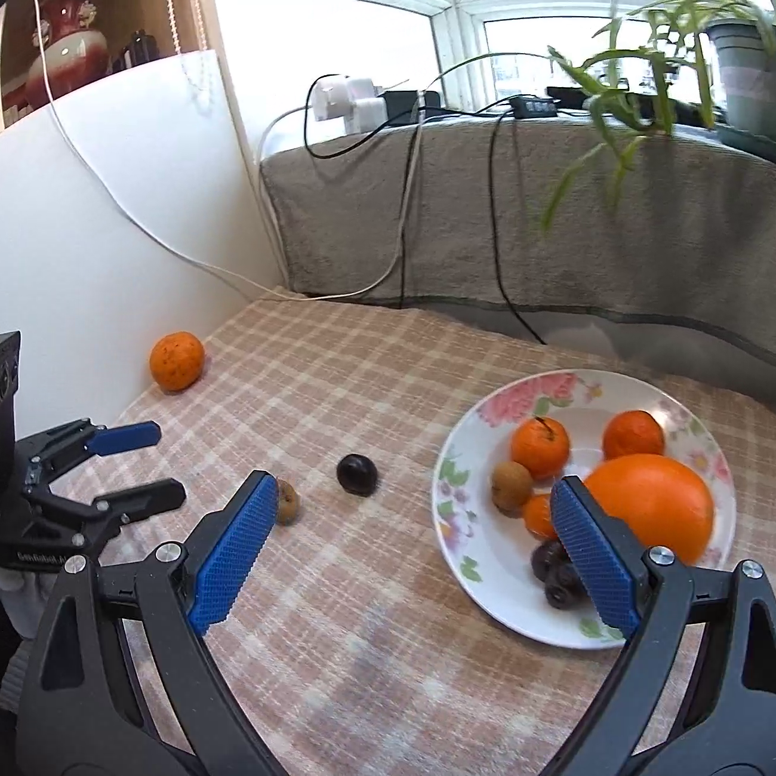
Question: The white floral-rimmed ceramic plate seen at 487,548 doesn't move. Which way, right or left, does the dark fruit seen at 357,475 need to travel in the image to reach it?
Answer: right

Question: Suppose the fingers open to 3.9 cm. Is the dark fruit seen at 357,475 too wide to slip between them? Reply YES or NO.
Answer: NO.

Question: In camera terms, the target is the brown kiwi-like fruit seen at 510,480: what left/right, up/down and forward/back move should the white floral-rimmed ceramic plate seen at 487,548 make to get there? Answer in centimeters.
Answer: right: 1.5; up: 3.2; forward: 1.8

